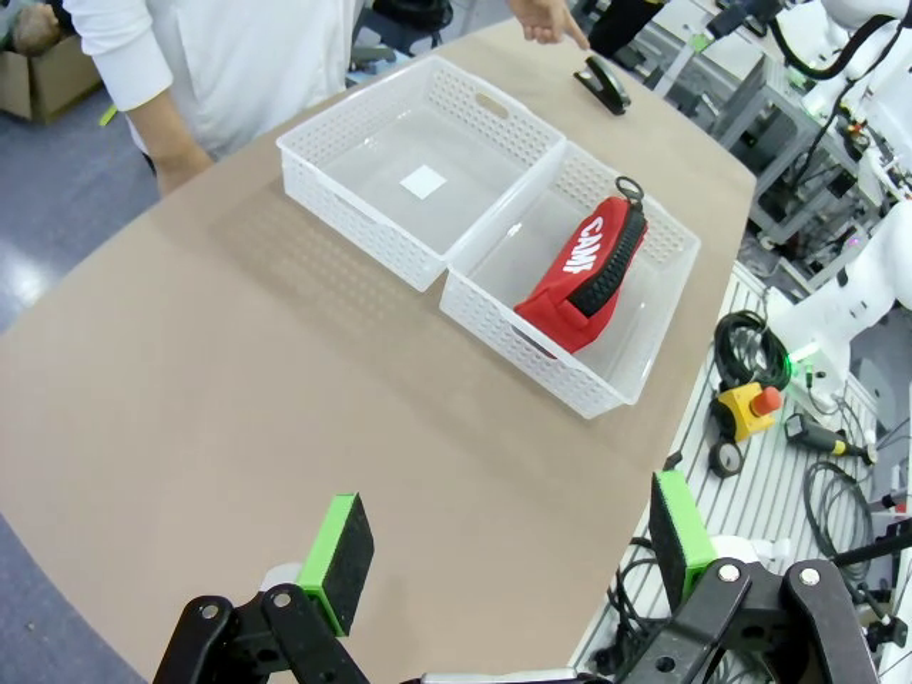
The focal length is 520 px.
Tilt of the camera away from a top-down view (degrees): 33
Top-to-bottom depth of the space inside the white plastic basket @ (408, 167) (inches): 2.9
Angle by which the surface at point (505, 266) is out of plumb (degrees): 90
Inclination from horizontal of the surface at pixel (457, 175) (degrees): 0
